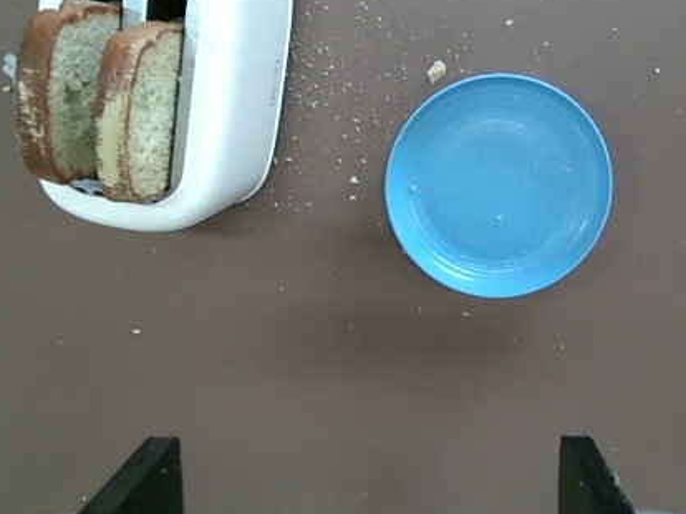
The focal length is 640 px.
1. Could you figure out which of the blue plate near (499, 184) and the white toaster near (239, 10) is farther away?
The blue plate.
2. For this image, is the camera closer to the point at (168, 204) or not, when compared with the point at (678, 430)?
Yep.
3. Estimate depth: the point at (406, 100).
Roughly 55.9 cm.
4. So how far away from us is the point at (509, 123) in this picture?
Roughly 54.5 cm.
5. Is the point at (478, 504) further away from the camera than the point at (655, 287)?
Yep.
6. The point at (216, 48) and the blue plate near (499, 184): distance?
Roughly 27.6 cm.
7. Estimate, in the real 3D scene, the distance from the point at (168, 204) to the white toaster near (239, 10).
Roughly 13.7 cm.
